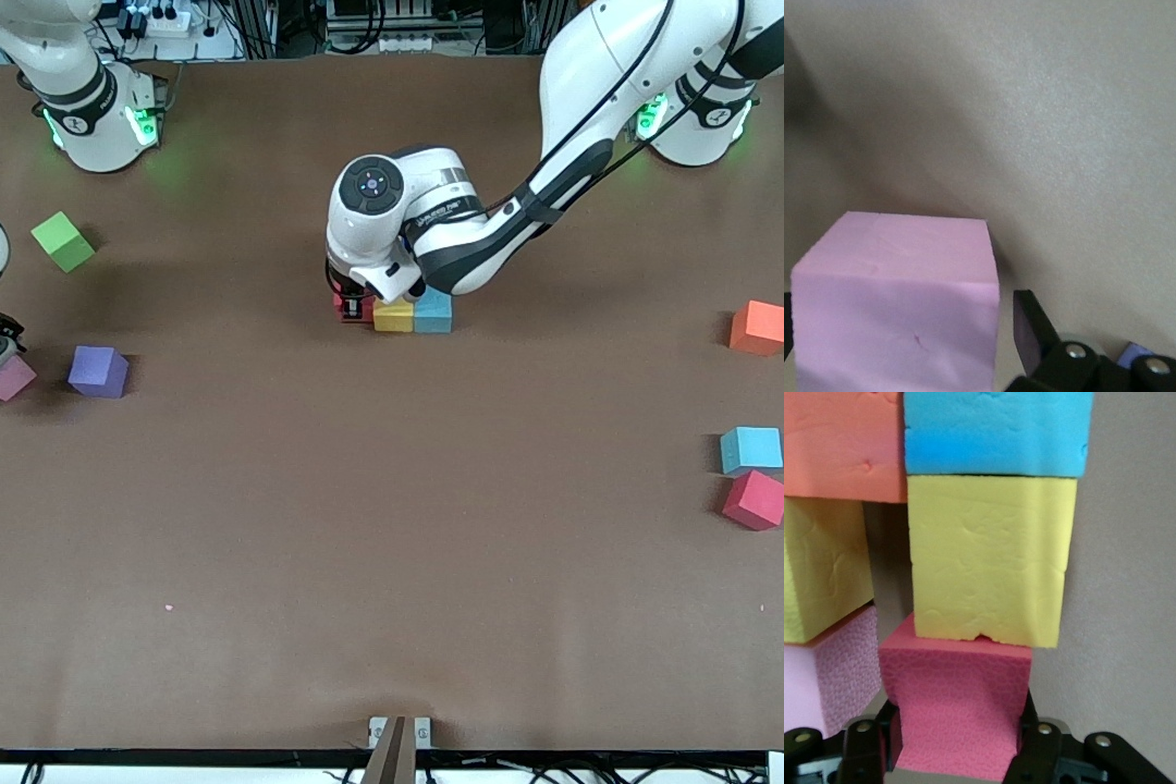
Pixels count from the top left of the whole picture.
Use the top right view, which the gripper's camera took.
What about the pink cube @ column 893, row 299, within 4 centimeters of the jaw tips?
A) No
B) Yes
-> A
